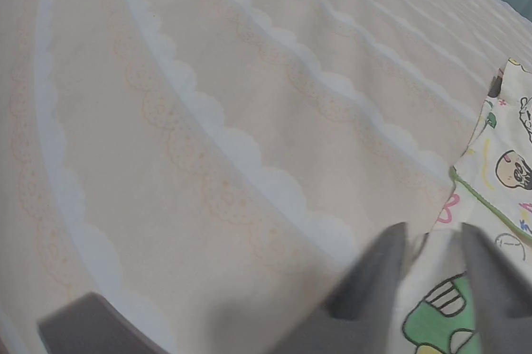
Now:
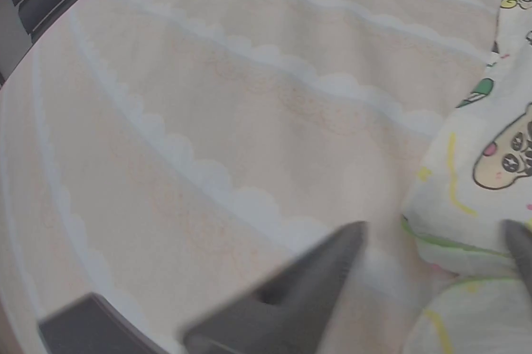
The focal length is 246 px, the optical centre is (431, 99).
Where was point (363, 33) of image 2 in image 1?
[366, 53]
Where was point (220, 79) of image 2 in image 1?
[239, 38]
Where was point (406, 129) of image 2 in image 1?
[383, 134]
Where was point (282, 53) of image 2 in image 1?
[297, 41]
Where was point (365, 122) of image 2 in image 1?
[352, 117]
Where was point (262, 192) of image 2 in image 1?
[250, 138]
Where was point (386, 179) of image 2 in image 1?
[357, 164]
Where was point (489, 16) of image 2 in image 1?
[467, 77]
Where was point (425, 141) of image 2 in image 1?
[395, 147]
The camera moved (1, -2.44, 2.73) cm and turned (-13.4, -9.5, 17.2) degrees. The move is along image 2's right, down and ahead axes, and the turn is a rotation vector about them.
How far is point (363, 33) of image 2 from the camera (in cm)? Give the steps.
Same point in image 1: (366, 53)
Lens distortion: small
With the camera's turn undone = (366, 53) rotated by (13.4, 9.5, -17.2) degrees = (385, 10)
Disparity in y = 10 - 33 = -23 px
Pixels from centre = 10 - 99 = -89 px
Depth = (focal length × move down - pixels from centre × move ahead) / disparity = (246 × (-2.44) - (-89) × 2.73) / (-23) = (-600.24 - (-242.97)) / (-23) = -357.27 / (-23) = 15.5 cm
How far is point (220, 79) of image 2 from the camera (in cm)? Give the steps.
Same point in image 1: (239, 38)
Lens distortion: too large to triangulate
Depth ≈ 11.8 cm
